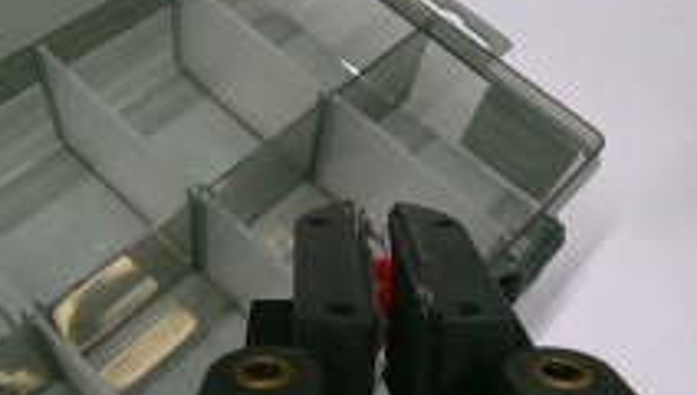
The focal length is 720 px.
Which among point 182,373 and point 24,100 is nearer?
point 182,373

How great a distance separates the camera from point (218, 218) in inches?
6.92

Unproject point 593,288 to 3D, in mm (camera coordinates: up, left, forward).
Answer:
(-29, -79, 230)

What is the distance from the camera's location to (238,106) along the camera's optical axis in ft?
0.778

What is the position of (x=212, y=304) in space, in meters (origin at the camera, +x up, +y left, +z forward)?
(-0.031, 0.039, 0.203)

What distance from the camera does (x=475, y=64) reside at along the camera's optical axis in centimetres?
22.6

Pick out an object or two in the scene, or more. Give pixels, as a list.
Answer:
- small red pin (383, 294)

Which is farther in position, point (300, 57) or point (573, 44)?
point (573, 44)

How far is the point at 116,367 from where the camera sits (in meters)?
0.188

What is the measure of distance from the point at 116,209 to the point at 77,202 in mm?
12

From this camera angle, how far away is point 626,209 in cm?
25.1

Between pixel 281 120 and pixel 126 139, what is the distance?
53 mm

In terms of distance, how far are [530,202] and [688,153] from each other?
0.077 meters

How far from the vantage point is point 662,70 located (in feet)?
0.963

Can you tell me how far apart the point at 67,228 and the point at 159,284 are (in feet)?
0.121

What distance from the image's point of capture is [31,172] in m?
0.216

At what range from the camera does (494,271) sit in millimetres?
188

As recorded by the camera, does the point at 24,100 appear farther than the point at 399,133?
No
